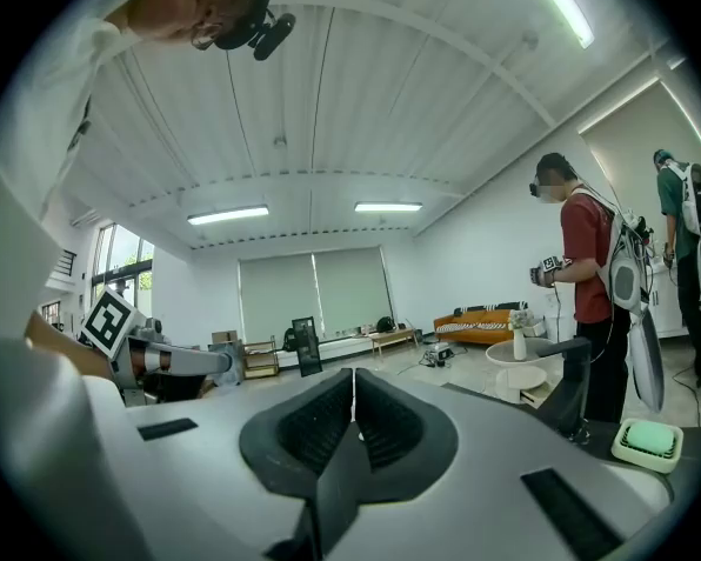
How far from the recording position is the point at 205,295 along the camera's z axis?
3.418 meters

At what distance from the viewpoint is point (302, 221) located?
343.8 centimetres

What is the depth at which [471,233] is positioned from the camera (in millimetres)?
2970

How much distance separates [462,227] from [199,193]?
4.533 m

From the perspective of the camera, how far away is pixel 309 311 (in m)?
4.049

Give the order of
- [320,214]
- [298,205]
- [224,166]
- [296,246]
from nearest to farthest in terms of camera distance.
[224,166] < [298,205] < [320,214] < [296,246]

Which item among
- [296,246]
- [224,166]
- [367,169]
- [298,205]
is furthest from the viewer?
[296,246]

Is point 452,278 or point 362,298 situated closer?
point 452,278

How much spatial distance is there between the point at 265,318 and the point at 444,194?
174.33 inches

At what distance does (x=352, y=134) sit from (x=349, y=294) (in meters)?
3.321

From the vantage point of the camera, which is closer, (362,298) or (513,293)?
(513,293)

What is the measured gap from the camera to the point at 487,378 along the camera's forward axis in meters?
1.552

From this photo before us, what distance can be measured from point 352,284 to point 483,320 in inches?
115.67

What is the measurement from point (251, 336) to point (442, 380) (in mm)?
3830

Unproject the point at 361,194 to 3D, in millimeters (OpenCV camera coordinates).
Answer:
(186, -1466, 2845)

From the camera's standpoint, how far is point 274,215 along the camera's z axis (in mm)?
2993

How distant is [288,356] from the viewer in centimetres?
346.5

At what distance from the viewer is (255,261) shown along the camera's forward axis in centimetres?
391.6

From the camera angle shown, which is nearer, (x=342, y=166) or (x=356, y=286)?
(x=342, y=166)

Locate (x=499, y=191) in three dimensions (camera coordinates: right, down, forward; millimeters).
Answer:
(2452, -1490, 2221)

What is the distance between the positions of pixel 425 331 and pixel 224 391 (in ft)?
15.083

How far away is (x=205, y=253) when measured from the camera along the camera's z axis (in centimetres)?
352.3

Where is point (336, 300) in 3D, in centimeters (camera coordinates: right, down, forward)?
(-32.6, 48.2, 423.4)
